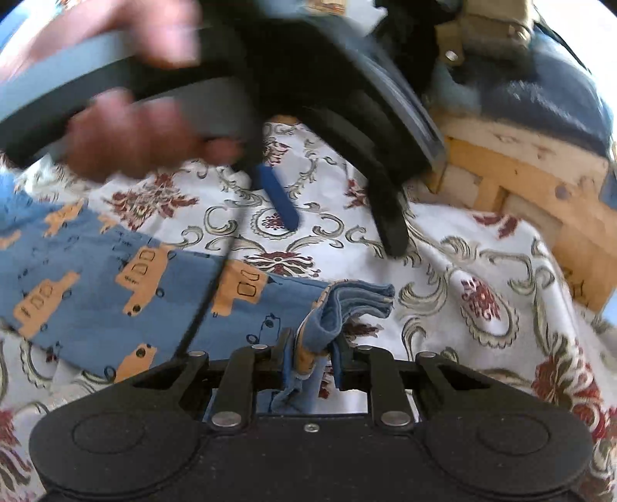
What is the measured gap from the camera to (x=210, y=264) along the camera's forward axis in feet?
0.833

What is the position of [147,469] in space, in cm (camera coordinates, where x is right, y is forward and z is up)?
(-3.0, 3.6, -3.7)

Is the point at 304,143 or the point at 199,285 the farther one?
the point at 304,143

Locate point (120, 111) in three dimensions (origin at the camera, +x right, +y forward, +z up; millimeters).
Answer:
(-74, 81, 59)

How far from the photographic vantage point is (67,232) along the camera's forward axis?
0.251m

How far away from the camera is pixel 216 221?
0.361 metres

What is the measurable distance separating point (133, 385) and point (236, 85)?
0.121 m

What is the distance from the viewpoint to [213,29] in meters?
0.085

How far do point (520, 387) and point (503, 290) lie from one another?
0.092 meters

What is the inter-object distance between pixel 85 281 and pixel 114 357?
9.5cm

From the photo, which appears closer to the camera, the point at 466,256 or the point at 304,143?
the point at 466,256

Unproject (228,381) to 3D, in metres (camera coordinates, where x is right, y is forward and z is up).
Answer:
(-0.023, 0.071, -0.031)

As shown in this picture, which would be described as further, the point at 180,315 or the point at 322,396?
the point at 180,315

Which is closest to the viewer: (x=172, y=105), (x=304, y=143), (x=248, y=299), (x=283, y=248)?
(x=172, y=105)

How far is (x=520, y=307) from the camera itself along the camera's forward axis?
7.74 inches

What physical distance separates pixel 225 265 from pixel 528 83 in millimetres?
515

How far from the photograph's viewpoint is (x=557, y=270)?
0.603ft

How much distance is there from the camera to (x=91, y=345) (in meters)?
0.153

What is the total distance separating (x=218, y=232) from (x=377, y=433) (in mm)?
332

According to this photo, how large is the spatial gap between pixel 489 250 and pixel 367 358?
245 mm

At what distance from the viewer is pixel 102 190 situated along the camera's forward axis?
0.376 metres

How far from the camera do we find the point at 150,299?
21.0 centimetres

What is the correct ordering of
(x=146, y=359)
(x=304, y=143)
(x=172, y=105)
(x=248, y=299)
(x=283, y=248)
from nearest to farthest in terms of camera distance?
(x=172, y=105), (x=146, y=359), (x=248, y=299), (x=283, y=248), (x=304, y=143)
